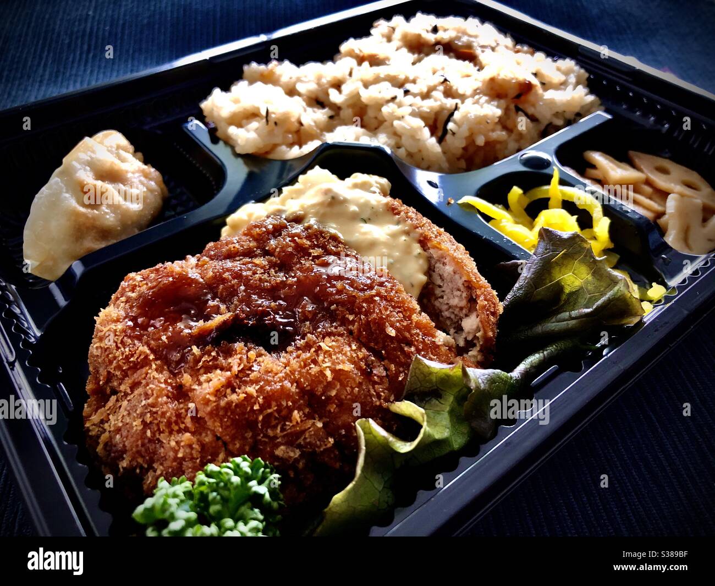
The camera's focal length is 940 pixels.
the panko breadcrumb crust @ <233, 365>, width
Tell me briefly.
=> About 0.089 m.
Compute the real length of the cooked rice @ <407, 97>. Tell me briefly.
=> Roughly 0.144 m at its longest.
Where along the depth axis is the panko breadcrumb crust @ <233, 365>, counting from the camera? Tell me briefly.
=> I'd estimate 0.234 m.
Could you check which is nearer to the camera, the cooked rice @ <407, 97> or the green lettuce leaf @ <467, 394>? Tell me briefly.
=> The green lettuce leaf is nearer the lens.
